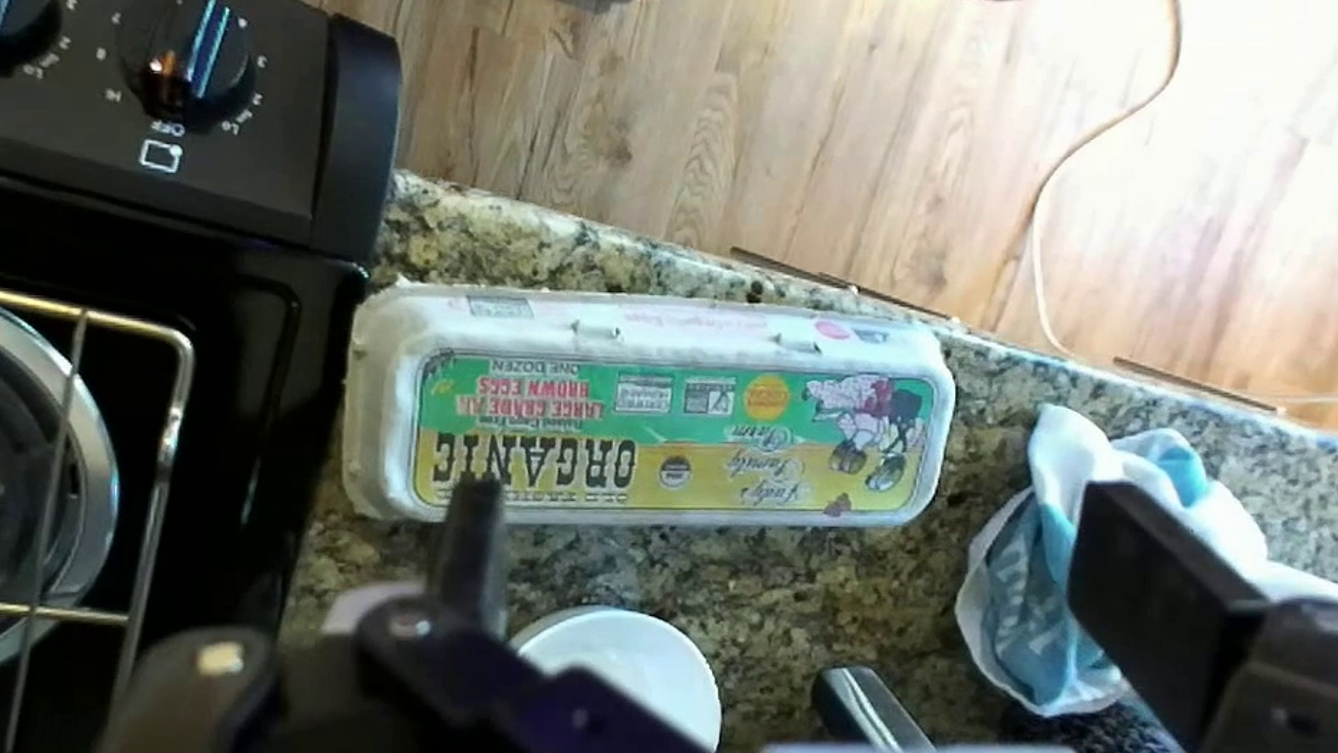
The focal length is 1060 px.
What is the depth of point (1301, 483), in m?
0.700
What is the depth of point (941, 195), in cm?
153.9
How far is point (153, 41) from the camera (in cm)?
42.0
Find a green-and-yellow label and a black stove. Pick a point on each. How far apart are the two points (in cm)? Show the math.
Green-and-yellow label: pixel (627, 436), depth ≈ 46.8 cm
Black stove: pixel (26, 141), depth ≈ 40.6 cm
Gap in the image plane ≈ 26.0 cm
Depth gap = 46.8 − 40.6 = 6.2 cm
Total distance = √(gap in the image plane² + depth gap²) = √(26.0² + 6.2²) = 26.7 cm
